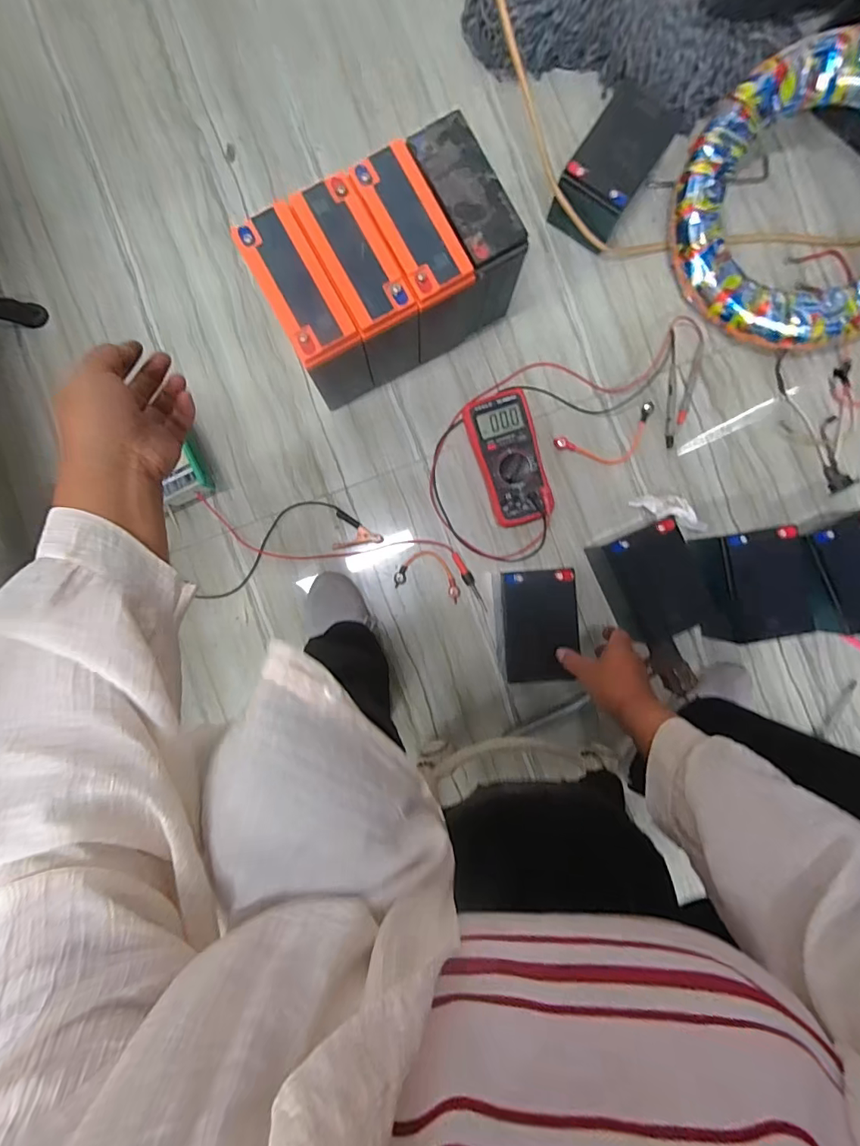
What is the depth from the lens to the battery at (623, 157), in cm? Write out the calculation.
Opposite edges: (655, 100), (566, 235)
True size across the view ≈ 24.3 cm
Size in pixels = √((655 - 566)² + (235 - 100)²) = 162 px
Focal length ≈ 480 px
Depth = focal length × true size / size in pixels = 480 × 24.3 / 162 = 72.0 cm
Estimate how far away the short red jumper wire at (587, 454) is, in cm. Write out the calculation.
Opposite edges: (554, 447), (654, 407)
True size across the view ≈ 17.1 cm
Size in pixels = √((654 - 554)² + (447 - 407)²) = 108 px
Depth = focal length × true size / size in pixels = 480 × 17.1 / 108 = 76.0 cm
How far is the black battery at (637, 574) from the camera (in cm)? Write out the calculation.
Opposite edges: (624, 533), (671, 642)
True size across the view ≈ 17.7 cm
Size in pixels = √((671 - 624)² + (642 - 533)²) = 119 px
Depth = focal length × true size / size in pixels = 480 × 17.7 / 119 = 71.4 cm
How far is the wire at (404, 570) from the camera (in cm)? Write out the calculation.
Opposite edges: (393, 575), (460, 593)
True size across the view ≈ 11.1 cm
Size in pixels = √((460 - 393)² + (593 - 575)²) = 69 px
Depth = focal length × true size / size in pixels = 480 × 11.1 / 69 = 77.2 cm
